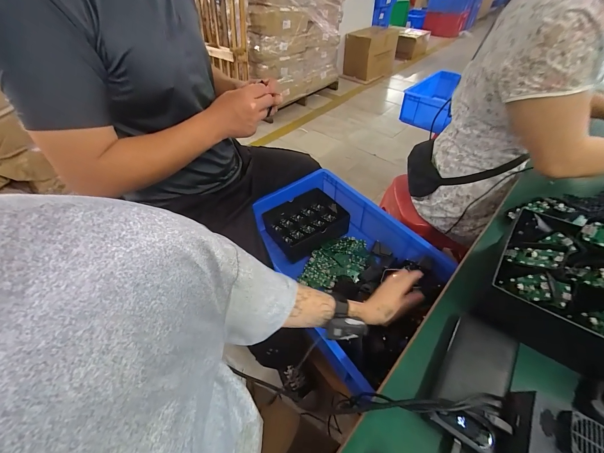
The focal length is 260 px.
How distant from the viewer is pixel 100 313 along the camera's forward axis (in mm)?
148

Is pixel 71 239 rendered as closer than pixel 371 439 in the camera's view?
Yes

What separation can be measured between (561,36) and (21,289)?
29.06 inches

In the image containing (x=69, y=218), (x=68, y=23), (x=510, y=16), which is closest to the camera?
(x=69, y=218)

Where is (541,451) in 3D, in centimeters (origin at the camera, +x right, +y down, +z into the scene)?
(22.8, 21.5, 24.8)

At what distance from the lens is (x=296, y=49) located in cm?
226.0

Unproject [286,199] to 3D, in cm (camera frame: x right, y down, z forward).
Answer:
(-5.4, -9.6, 93.6)

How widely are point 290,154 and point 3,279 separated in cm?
90.0

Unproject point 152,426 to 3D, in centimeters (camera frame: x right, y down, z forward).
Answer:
(-9.9, 13.3, 17.3)

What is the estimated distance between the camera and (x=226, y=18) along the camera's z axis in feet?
6.594

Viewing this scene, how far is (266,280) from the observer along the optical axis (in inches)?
12.39

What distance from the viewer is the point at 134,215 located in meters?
0.174

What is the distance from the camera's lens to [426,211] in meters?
0.836

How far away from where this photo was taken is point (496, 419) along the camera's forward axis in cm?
27.8

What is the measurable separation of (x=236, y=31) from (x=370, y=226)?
76.92 inches

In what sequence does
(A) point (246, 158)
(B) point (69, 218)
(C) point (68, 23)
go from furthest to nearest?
(A) point (246, 158) > (C) point (68, 23) > (B) point (69, 218)

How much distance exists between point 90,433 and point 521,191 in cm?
83.7

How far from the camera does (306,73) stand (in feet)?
7.769

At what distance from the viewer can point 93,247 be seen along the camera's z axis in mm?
150

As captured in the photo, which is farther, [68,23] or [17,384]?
[68,23]

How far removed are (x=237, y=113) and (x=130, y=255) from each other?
1.347 ft

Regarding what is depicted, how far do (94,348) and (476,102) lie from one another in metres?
0.779

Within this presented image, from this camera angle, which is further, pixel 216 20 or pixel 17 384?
pixel 216 20
